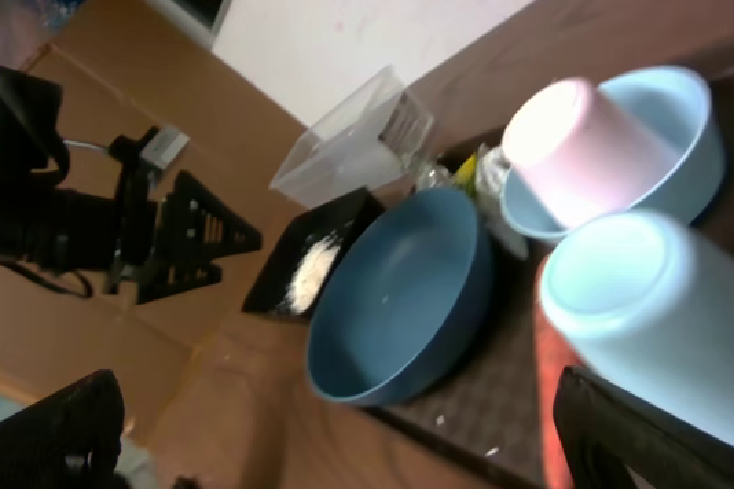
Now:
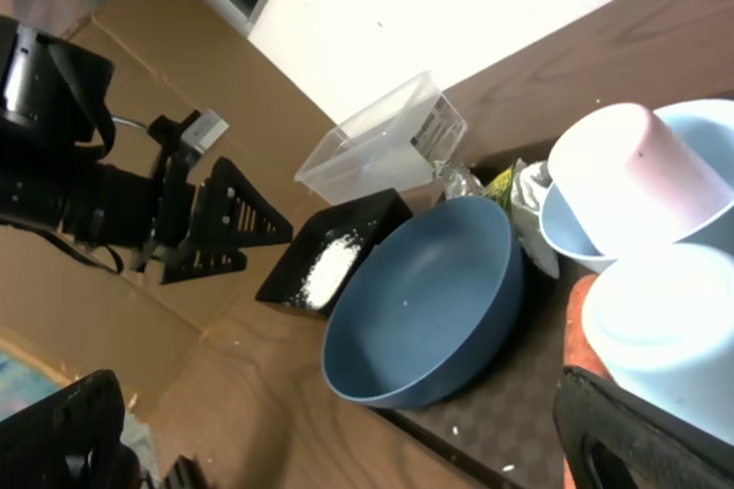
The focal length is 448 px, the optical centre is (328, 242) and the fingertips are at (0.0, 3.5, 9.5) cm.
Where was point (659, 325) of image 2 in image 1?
[607, 293]
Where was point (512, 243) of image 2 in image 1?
[477, 229]
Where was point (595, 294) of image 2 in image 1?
[550, 267]
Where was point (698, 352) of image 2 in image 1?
[643, 314]
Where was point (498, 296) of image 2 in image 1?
[468, 281]
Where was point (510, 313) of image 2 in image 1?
[482, 299]
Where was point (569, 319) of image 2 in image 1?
[536, 298]
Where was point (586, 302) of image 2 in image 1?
[543, 277]
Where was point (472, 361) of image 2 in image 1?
[450, 349]
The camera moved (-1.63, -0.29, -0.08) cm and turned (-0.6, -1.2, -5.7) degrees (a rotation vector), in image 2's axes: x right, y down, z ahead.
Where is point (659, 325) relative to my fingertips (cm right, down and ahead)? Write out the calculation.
In image 1: (607, 293)
Lens distortion: small
Without the rotation = (607, 293) rotated by (0.6, 1.2, 5.7) degrees = (613, 317)
Disparity in x = 613 - 659 = -46 px
Pixels from centre = 613 - 328 = 285 px
Depth = (focal length · move right - pixels from centre · move ahead) / disparity = (448 · (-1.63) - 285 · (-0.08)) / (-46) = (-730.24 - (-22.8)) / (-46) = -707.44 / (-46) = 15.4 cm
Right of the camera = (x - centre x) · depth / focal length = (659 - 328) · 15.4 / 448 = 11.4 cm
Down from the camera = (y - centre y) · depth / focal length = (325 - 242) · 15.4 / 448 = 2.9 cm
Offset = (right, down, depth) - fingertips = (11.4, 2.9, 15.4) - (0.0, 3.5, 9.5) = (11.4, -0.6, 5.9) cm
Would the fingertips close on that exact spot? no
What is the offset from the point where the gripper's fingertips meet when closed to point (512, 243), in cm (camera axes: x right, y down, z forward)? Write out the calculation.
In image 1: (477, 229)
Lens distortion: small
Without the rotation = (477, 229) rotated by (0.6, 1.2, 5.7) degrees = (488, 240)
Disparity in x = 488 - 512 = -24 px
Pixels from centre = 488 - 328 = 160 px
Depth = (focal length · move right - pixels from centre · move ahead) / disparity = (448 · (-1.63) - 160 · (-0.08)) / (-24) = (-730.24 - (-12.8)) / (-24) = -717.44 / (-24) = 29.9 cm
Right of the camera = (x - centre x) · depth / focal length = (512 - 328) · 29.9 / 448 = 12.3 cm
Down from the camera = (y - centre y) · depth / focal length = (243 - 242) · 29.9 / 448 = 0.1 cm
Offset = (right, down, depth) - fingertips = (12.3, 0.1, 29.9) - (0.0, 3.5, 9.5) = (12.3, -3.4, 20.4) cm
Would the fingertips close on that exact spot? no
